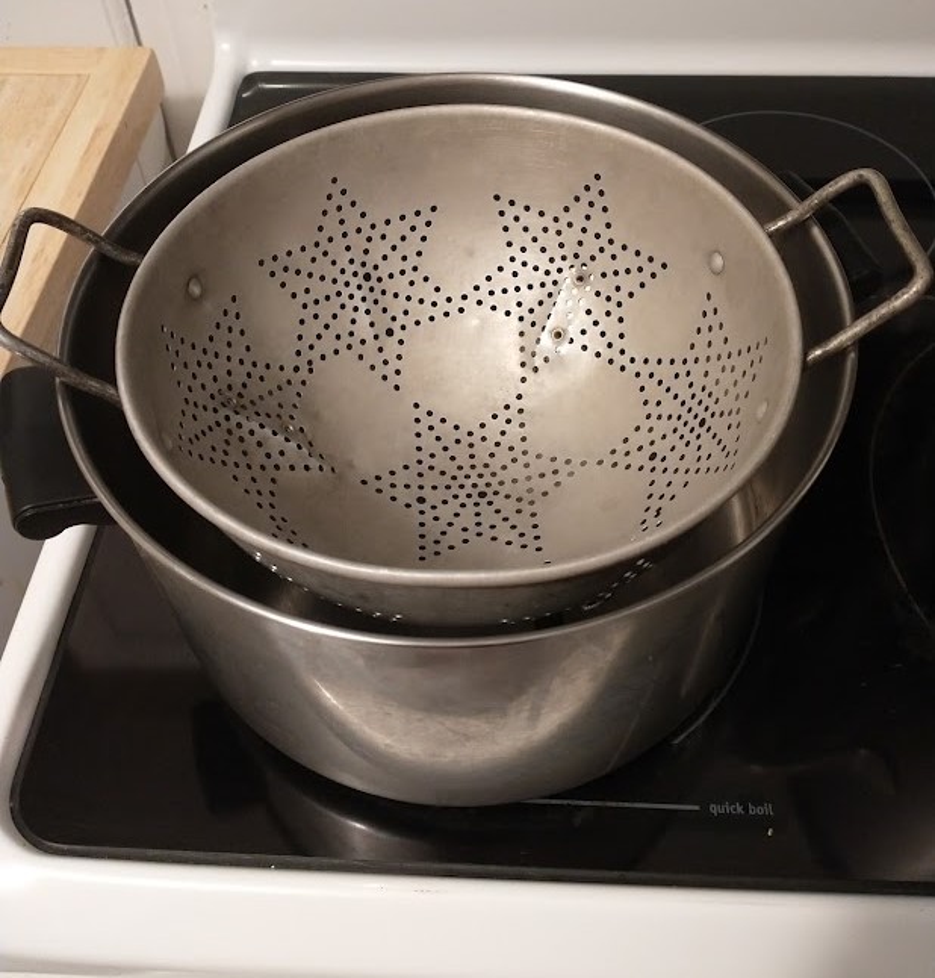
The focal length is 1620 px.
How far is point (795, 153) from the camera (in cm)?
70.3
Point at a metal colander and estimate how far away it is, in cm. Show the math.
Location: (457, 348)
Edges: (118, 361), (796, 330)
Apparent size = sqrt((796 - 118)^2 + (361 - 330)^2) = 679 px
Physical size: about 27.5 cm
Distance = focal length * physical size / apparent size = 1620 * 27.5 / 679 = 65.6 cm
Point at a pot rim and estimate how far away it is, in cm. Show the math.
Location: (336, 109)
Edges: (64, 339), (851, 370)
Apparent size = sqrt((851 - 64)^2 + (370 - 339)^2) = 788 px
Physical size: about 30.1 cm
Distance = focal length * physical size / apparent size = 1620 * 30.1 / 788 = 61.9 cm
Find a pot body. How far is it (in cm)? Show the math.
Location: (497, 677)
Edges: (121, 526), (769, 550)
Apparent size = sqrt((769 - 121)^2 + (550 - 526)^2) = 648 px
Physical size: about 21.5 cm
Distance = focal length * physical size / apparent size = 1620 * 21.5 / 648 = 53.8 cm
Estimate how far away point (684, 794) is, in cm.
55.9
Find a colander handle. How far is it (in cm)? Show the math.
Location: (900, 239)
Edges: (852, 170), (873, 329)
Apparent size = sqrt((873 - 852)^2 + (329 - 170)^2) = 160 px
Physical size: about 5.3 cm
Distance = focal length * physical size / apparent size = 1620 * 5.3 / 160 = 53.7 cm
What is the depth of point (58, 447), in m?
0.550
